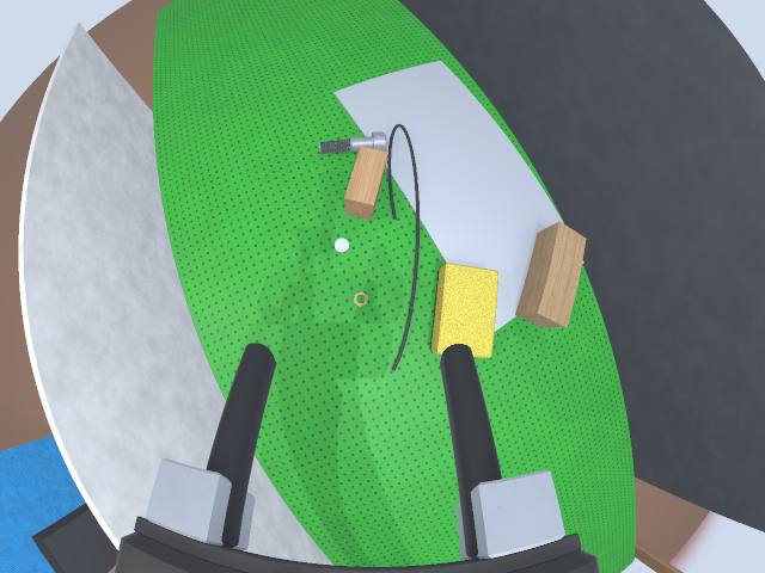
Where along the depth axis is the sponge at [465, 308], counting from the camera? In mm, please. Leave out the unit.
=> 326
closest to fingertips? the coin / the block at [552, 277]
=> coin
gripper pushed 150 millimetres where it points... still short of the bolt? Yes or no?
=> Yes.
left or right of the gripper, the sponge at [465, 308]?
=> right
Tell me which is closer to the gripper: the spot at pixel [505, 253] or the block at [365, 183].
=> block at [365, 183]
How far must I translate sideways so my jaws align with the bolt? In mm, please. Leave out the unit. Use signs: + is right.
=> -20
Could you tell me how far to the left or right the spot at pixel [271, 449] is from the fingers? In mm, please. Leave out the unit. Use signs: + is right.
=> -130
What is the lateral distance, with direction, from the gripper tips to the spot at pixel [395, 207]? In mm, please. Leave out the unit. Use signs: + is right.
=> +30
